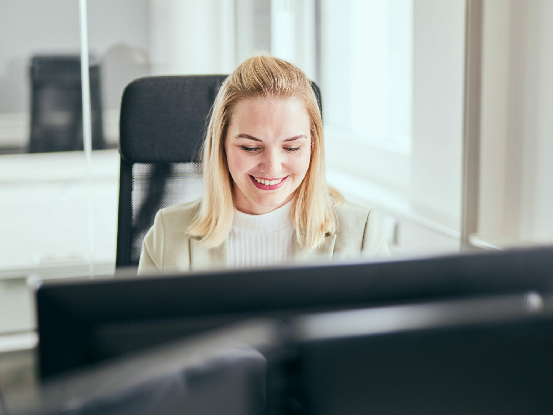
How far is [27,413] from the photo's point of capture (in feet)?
1.40

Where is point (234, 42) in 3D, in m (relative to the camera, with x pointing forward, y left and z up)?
(2.89, 0.18, 0.70)

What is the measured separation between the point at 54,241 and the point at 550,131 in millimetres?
1963

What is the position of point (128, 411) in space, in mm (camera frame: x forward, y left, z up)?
(482, 104, -143)

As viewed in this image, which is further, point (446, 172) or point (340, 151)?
point (340, 151)

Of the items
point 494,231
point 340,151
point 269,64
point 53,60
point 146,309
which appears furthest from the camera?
point 340,151

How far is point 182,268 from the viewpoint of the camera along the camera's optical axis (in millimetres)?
1417

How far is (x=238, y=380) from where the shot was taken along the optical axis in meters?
0.54

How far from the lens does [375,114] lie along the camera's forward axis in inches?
123

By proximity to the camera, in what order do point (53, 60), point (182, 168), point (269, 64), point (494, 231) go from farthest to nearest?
point (53, 60) → point (494, 231) → point (182, 168) → point (269, 64)

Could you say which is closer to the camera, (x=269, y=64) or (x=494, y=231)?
(x=269, y=64)

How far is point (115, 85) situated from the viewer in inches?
109

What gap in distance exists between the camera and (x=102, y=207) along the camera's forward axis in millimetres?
2872

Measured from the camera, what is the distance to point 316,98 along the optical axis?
1.59 m

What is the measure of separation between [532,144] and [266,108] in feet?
3.28

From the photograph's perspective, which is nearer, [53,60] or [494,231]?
[494,231]

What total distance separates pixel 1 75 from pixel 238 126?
1.63 m

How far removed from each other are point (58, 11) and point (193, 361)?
244 cm

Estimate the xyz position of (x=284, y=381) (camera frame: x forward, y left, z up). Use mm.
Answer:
(623, -7, -157)

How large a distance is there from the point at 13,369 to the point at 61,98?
1102 millimetres

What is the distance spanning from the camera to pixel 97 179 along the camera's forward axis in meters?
2.83

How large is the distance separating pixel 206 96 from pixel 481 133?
0.95 meters

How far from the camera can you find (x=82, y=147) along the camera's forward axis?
9.13 feet
